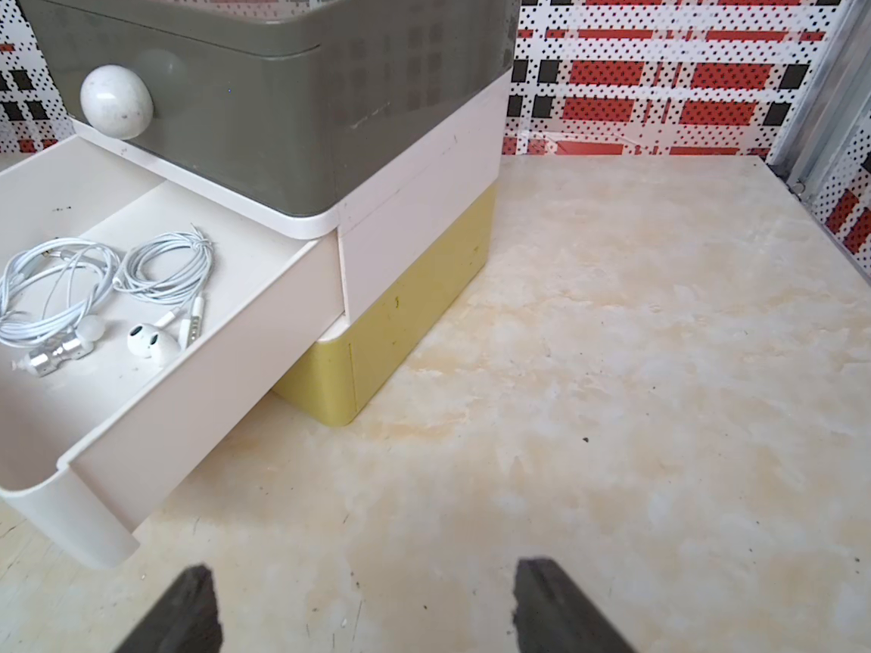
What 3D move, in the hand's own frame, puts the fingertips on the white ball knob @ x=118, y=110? 107 millimetres to the left, 63 millimetres up, 169 millimetres forward.
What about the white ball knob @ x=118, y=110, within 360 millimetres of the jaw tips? Yes.
